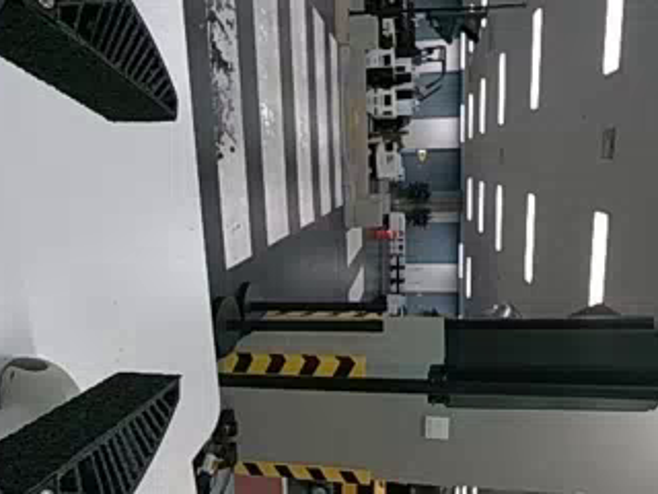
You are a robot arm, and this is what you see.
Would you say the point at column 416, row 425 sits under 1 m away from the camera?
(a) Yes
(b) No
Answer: (b) No
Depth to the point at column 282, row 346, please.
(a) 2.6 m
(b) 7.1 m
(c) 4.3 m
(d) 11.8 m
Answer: (a) 2.6 m
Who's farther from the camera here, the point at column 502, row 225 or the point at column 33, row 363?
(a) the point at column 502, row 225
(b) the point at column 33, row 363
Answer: (a) the point at column 502, row 225
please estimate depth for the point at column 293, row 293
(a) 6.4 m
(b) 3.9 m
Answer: (b) 3.9 m
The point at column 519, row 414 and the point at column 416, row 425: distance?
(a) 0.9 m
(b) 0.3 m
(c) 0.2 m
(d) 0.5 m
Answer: (d) 0.5 m
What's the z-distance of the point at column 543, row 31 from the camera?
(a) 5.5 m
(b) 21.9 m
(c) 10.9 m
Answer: (a) 5.5 m
